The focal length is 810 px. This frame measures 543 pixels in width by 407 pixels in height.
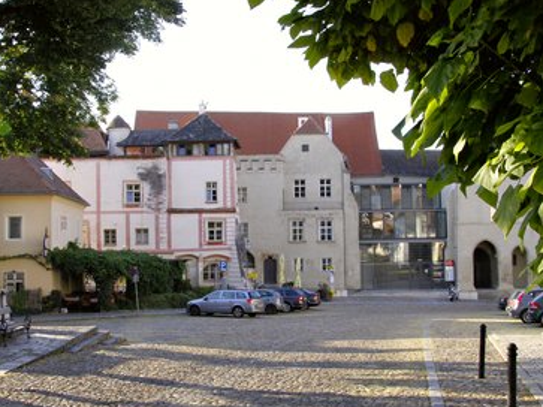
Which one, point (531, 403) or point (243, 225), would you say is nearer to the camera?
point (531, 403)

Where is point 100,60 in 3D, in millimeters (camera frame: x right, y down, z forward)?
(-3664, -3070, 17422)

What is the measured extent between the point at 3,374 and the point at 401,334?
1396 cm

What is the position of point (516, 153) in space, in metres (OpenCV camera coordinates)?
(0.86, -0.18, 2.83)

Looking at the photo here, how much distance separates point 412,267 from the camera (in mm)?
73980

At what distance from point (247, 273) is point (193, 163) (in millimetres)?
8877

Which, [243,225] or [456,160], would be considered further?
[243,225]

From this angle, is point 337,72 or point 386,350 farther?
point 386,350

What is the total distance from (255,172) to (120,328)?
40005 mm

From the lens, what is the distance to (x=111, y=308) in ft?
147

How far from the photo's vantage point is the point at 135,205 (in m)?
58.8

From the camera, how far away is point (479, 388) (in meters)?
13.0

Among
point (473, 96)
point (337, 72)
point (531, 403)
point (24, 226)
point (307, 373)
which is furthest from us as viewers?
point (24, 226)

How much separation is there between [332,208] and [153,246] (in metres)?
17.3

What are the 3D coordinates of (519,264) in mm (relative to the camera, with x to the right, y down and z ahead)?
(19871, 4848, 64651)

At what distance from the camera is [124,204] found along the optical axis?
194ft

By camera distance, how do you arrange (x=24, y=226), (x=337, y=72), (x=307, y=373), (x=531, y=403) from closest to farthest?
(x=337, y=72) < (x=531, y=403) < (x=307, y=373) < (x=24, y=226)

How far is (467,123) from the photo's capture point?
3481 millimetres

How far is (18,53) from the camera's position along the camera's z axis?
20335mm

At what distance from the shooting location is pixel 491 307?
48072mm

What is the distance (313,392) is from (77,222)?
1632 inches

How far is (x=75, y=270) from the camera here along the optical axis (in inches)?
1786

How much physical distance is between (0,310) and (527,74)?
2070 centimetres
